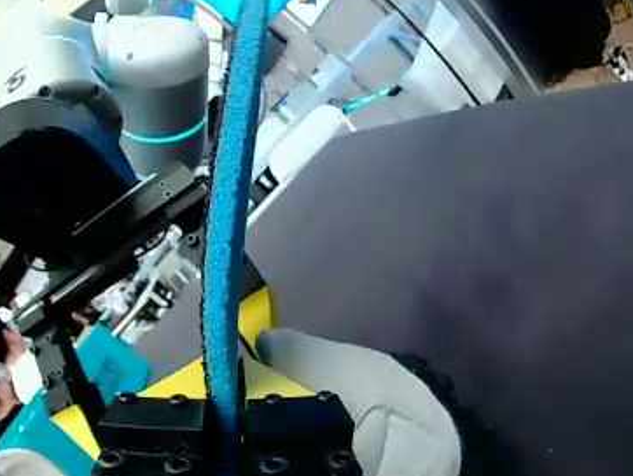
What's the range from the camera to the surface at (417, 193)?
0.389 m

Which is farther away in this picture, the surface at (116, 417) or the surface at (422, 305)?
the surface at (422, 305)

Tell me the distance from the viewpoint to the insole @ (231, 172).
0.076 m

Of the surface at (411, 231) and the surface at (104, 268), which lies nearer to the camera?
the surface at (104, 268)

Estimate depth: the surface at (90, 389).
0.150 m

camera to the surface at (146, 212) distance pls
0.163 m

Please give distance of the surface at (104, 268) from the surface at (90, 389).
0.065 m

